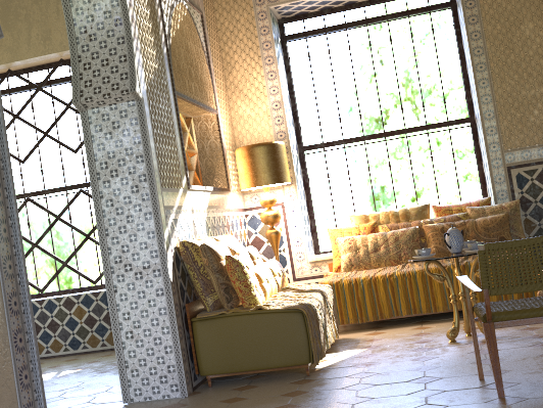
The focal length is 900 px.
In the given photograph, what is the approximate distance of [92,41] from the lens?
30.6ft

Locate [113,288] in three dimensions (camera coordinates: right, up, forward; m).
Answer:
(-1.64, -0.88, 9.30)

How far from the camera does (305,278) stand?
1403 cm

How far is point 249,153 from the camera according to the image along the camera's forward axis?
13023 mm

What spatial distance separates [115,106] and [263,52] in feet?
17.1

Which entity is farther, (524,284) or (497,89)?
(497,89)

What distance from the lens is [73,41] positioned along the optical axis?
9.33 m

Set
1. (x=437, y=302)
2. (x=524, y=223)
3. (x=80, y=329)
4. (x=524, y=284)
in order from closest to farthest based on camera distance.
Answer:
1. (x=524, y=284)
2. (x=437, y=302)
3. (x=524, y=223)
4. (x=80, y=329)

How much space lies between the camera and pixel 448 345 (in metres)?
10.3

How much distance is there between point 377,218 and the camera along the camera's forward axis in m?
13.6

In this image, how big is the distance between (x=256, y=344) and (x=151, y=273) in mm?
1324

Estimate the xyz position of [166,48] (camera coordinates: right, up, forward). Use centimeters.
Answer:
(-125, 186, 1076)

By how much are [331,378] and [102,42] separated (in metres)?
4.16

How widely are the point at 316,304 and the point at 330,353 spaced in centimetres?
96

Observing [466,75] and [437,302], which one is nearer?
[437,302]

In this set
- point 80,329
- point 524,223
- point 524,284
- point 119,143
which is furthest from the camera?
point 80,329

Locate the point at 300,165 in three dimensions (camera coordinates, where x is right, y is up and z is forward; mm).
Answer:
(464, 636, 14963)

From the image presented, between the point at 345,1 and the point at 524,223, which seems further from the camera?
the point at 345,1

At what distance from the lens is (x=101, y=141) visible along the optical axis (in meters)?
9.33

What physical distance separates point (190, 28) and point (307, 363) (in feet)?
16.8

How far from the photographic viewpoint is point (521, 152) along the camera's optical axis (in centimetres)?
1356

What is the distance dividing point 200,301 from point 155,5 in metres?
3.49

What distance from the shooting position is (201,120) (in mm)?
12836
